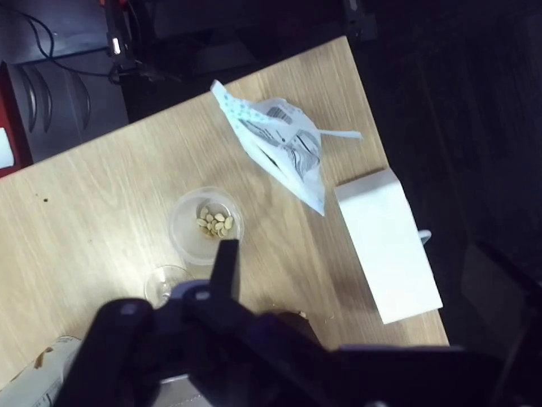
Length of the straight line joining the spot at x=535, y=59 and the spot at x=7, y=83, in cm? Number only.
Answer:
131.7
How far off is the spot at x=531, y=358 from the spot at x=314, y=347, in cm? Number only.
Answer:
4.4
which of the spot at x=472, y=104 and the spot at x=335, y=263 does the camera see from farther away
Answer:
spot at x=472, y=104
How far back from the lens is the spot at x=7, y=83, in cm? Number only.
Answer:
77.1
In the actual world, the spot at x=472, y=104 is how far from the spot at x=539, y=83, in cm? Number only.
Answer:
19.1
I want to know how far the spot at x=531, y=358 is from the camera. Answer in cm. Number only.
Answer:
8.2
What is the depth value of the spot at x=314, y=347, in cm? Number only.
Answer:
8.7
